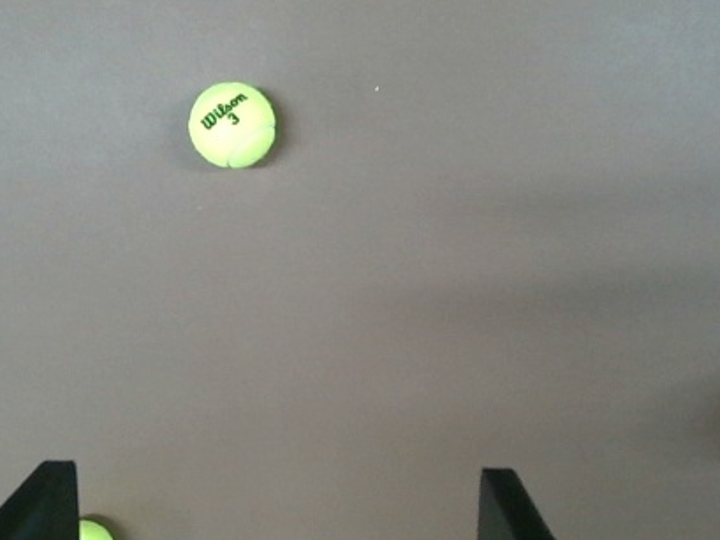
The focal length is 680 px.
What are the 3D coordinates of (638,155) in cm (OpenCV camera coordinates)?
(23.8, -9.8, 59.3)

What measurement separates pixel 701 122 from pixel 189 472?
55.3cm

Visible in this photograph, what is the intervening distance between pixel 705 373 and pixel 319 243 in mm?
368

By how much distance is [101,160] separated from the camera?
0.58 m

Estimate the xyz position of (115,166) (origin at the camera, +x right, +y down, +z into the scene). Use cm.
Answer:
(-21.4, -9.1, 58.1)

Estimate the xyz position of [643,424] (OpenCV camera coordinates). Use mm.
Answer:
(259, 141, 642)

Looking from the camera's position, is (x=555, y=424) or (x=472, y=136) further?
(x=555, y=424)

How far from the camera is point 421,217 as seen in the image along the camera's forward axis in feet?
1.96

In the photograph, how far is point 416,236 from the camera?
601 millimetres

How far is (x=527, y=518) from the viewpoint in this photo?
130mm

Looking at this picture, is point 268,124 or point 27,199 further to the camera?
point 27,199

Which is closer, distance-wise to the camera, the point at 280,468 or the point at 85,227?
the point at 85,227

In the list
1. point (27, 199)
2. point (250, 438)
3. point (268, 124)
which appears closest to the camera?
point (268, 124)

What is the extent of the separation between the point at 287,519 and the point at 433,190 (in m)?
0.34

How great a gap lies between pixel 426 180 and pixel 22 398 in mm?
422

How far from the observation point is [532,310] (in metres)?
0.62

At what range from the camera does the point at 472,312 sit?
0.62 m

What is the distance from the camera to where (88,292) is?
1.976 ft

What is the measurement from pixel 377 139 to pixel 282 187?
0.300 feet

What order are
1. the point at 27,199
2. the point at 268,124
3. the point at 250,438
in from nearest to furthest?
the point at 268,124, the point at 27,199, the point at 250,438

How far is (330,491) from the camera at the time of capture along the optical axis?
0.65 meters

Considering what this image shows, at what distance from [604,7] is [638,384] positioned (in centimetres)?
33.1

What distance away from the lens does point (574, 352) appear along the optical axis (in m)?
0.63
